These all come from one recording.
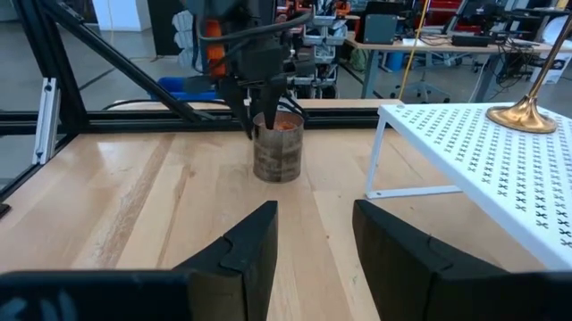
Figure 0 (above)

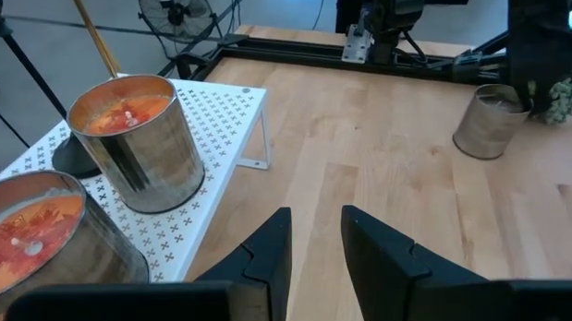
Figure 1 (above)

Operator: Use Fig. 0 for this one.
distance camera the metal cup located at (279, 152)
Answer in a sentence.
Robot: The camera is 41.8 centimetres from the metal cup located at (279, 152).
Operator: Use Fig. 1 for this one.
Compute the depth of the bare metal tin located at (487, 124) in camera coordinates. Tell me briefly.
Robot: Roughly 43.3 centimetres from the viewpoint.
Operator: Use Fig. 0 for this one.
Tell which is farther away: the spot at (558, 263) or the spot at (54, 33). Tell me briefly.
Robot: It would be the spot at (54, 33).
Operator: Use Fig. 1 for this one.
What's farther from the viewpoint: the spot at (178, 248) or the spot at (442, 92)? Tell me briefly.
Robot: The spot at (442, 92) is farther.
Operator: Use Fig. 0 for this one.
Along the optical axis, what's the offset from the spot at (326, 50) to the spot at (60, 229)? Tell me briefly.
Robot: -166.6 centimetres.
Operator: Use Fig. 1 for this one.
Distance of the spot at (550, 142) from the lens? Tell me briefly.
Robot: Roughly 49.6 centimetres from the viewpoint.
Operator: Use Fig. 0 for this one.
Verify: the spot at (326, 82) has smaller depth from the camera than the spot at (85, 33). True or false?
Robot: false
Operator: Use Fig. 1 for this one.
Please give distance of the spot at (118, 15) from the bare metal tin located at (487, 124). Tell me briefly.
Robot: ~351.1 centimetres
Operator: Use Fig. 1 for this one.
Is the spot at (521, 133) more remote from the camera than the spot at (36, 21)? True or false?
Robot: false
